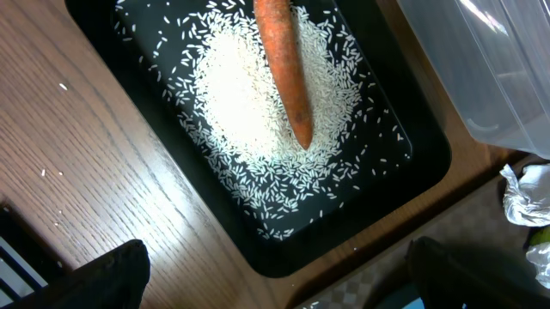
Aiming the tool tip at the carrot at x=284, y=51 without moving forward requires 0.2 inches right and 2.0 inches up.
Measured at the fingertips, my distance to the black tray at x=276, y=257 is 6.6 inches.
Along where the gripper points, the separation between its tips and the carrot at x=284, y=51 is 6.1 inches.
